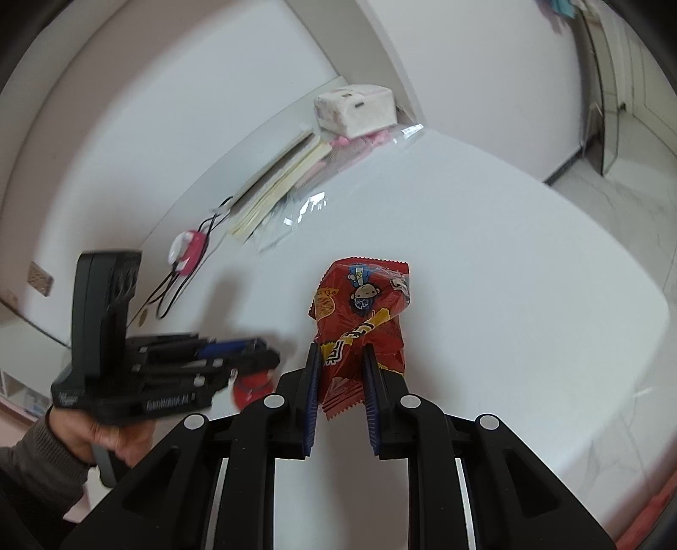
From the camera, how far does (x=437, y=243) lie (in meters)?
0.22

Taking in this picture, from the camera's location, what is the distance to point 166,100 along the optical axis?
29.1 centimetres

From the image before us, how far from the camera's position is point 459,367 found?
6.40 inches

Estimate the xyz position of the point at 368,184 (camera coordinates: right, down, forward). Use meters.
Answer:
(0.039, -0.130, 0.312)

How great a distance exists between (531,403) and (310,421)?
149mm

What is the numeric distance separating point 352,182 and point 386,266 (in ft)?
0.70

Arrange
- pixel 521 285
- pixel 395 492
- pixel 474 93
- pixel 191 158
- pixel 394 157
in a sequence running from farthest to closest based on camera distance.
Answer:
pixel 474 93
pixel 191 158
pixel 394 157
pixel 521 285
pixel 395 492

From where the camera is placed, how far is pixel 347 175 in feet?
1.12

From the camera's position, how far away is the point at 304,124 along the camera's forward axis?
415 mm

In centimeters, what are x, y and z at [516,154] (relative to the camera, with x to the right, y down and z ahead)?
(64.8, -47.9, 68.6)

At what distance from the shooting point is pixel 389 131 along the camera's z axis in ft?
1.09

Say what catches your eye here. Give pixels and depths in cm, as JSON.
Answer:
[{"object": "red snack wrapper", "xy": [364, 313], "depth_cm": 13.0}]

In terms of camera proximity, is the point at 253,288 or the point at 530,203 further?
the point at 253,288

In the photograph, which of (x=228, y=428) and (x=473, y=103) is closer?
(x=228, y=428)

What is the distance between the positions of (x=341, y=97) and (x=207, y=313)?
0.36m

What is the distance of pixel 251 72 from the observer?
1.062 ft

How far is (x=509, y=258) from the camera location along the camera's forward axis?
0.587 feet

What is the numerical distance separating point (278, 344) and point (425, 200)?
21.2 cm
